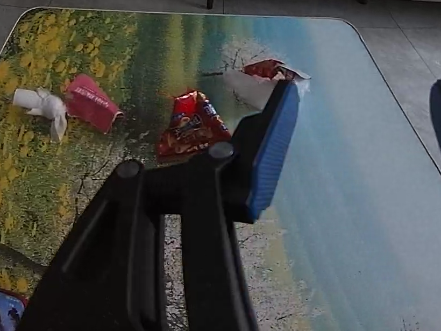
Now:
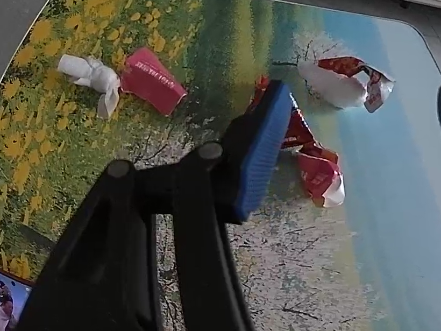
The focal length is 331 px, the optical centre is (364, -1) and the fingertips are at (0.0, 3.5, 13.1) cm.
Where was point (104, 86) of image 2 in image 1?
[53, 114]
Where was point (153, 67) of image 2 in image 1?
[91, 90]
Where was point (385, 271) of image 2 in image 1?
[320, 268]
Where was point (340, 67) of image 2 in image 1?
[262, 71]
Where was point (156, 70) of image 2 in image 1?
[93, 93]
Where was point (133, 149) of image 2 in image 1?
[82, 167]
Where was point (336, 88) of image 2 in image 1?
[257, 91]
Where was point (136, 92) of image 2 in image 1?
[81, 116]
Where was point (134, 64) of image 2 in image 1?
[74, 90]
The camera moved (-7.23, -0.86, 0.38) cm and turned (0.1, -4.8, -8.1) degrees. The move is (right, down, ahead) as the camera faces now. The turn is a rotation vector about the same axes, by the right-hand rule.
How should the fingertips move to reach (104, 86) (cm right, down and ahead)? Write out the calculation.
Same point in image 1: (53, 114)
Lens distortion: too large to triangulate
Depth: about 23.3 cm
Right of the camera: about -24.6 cm
Down from the camera: about 8.2 cm
From the fingertips = (right, down, depth) - fingertips = (-24.6, 8.2, 23.3) - (0.0, 3.5, 13.1) = (-24.6, 4.7, 10.2) cm
Between the fingers? no
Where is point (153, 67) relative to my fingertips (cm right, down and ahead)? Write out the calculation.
Same point in image 1: (91, 90)
Lens distortion: too large to triangulate
Depth: about 26.8 cm
Right of the camera: about -20.4 cm
Down from the camera: about 6.5 cm
From the fingertips = (right, down, depth) - fingertips = (-20.4, 6.5, 26.8) - (0.0, 3.5, 13.1) = (-20.4, 3.0, 13.7) cm
Between the fingers? no
